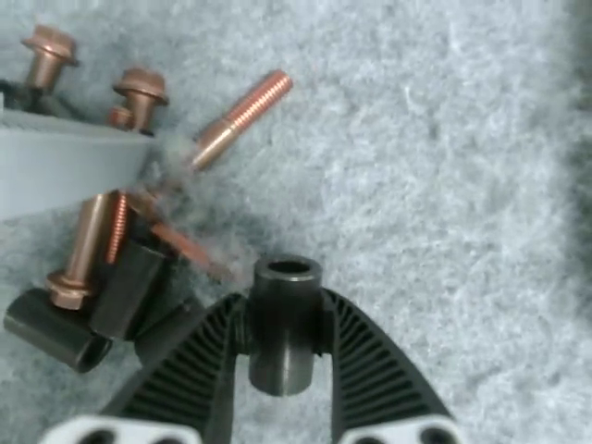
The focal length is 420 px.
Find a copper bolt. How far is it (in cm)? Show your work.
Position in the image: (54, 46)
Edge pixels: (33, 59), (74, 55)
Size in the image = √((74 - 33)² + (59 - 55)²) = 41 px
Physical size ≈ 1.5 cm
Depth = focal length · physical size / size in the image = 420 · 1.5 / 41 = 15.4 cm
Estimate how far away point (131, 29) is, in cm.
17.2
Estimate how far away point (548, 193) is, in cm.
14.9
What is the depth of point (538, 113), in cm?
15.3
